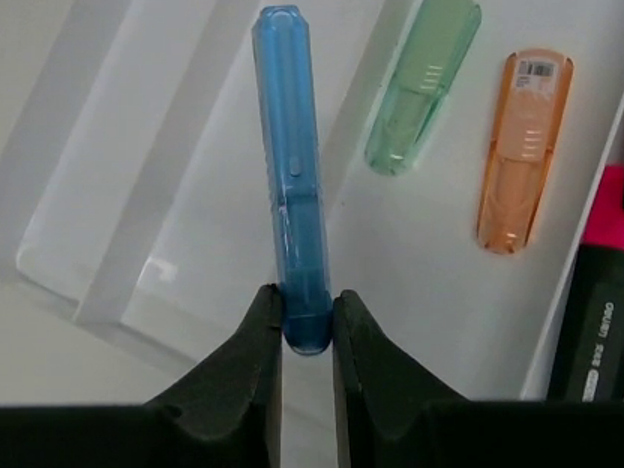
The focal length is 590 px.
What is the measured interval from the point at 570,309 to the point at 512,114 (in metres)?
0.080

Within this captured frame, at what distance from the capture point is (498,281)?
0.235 metres

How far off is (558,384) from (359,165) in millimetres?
120

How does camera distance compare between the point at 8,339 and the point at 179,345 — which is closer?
the point at 179,345

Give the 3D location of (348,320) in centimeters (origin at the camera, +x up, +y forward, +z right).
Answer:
(-1.7, 12.0, 0.7)

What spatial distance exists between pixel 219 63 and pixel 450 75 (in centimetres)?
11.4

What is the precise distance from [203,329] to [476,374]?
12.2cm

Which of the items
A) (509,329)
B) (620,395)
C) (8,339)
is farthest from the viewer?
(8,339)

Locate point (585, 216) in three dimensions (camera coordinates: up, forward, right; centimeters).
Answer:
(0.6, 19.7, 9.3)

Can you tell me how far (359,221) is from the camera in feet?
0.846

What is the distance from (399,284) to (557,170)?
7.9 centimetres

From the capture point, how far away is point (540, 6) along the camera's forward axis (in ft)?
0.827

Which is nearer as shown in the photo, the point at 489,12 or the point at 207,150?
the point at 489,12

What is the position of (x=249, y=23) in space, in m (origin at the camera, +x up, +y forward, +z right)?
(0.108, 0.299, -0.032)

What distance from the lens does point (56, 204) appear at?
0.315 m

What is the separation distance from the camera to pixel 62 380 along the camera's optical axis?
0.966 ft

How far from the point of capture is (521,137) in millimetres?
233

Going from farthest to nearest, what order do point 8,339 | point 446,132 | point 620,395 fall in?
1. point 8,339
2. point 446,132
3. point 620,395

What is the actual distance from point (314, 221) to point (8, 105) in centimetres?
28.4

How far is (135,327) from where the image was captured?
284 millimetres

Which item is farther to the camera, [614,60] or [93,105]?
[93,105]

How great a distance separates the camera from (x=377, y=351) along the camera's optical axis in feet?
0.333

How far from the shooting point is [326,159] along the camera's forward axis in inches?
10.40
